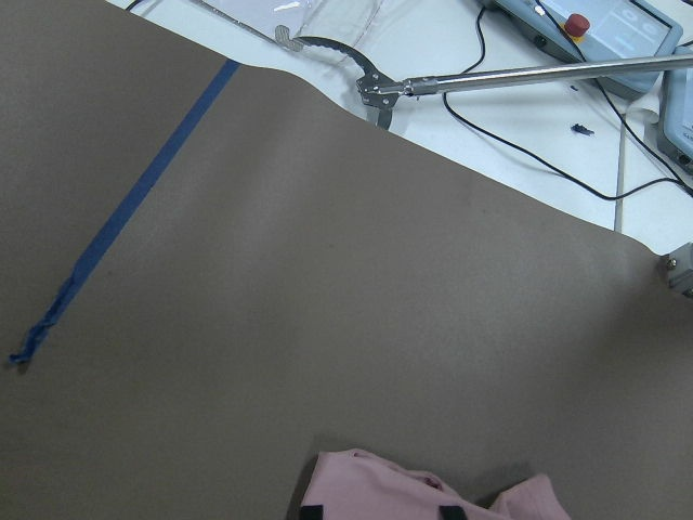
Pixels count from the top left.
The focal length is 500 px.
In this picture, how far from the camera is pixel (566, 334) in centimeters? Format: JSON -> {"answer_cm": 34.4}
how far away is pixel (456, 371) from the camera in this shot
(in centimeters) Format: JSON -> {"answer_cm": 31.0}
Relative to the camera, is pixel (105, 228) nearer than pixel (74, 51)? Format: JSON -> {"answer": true}
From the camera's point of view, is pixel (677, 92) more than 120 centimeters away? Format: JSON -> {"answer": false}
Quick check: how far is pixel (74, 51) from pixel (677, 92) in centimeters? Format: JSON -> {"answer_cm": 69.9}
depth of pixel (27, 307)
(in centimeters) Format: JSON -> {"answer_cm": 26.1}
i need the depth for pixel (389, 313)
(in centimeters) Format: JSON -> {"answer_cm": 31.5}
